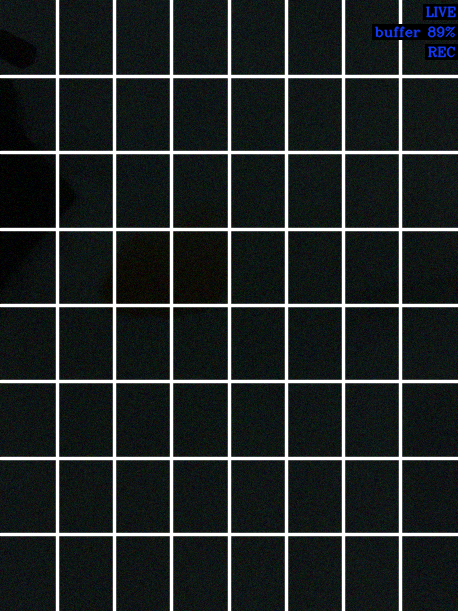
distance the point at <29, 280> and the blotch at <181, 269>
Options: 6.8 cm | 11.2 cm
11.2 cm
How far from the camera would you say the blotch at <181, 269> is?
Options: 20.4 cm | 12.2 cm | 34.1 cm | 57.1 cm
34.1 cm
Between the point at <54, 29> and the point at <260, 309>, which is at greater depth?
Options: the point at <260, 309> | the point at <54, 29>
the point at <54, 29>
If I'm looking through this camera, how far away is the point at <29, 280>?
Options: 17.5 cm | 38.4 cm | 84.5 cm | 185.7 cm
38.4 cm
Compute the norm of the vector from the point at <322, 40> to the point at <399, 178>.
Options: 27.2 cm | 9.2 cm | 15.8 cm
9.2 cm
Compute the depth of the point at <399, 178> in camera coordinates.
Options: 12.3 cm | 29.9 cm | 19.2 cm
29.9 cm
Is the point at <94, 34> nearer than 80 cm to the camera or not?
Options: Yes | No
Yes
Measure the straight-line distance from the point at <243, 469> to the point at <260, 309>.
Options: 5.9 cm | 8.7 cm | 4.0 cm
8.7 cm
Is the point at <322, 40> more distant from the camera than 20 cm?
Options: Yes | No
Yes
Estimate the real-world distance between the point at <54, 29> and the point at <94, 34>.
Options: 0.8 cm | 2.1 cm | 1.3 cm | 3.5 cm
3.5 cm
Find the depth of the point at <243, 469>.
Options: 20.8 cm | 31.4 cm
31.4 cm
